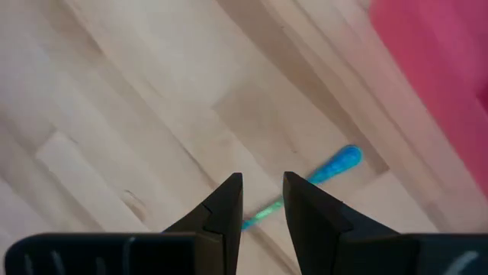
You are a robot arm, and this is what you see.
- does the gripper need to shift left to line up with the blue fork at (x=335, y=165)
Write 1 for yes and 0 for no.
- 0
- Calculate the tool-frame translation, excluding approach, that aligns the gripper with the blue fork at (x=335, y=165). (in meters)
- right 0.077 meters and down 0.048 meters
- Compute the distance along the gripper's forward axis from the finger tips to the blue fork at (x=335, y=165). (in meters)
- 0.110 meters
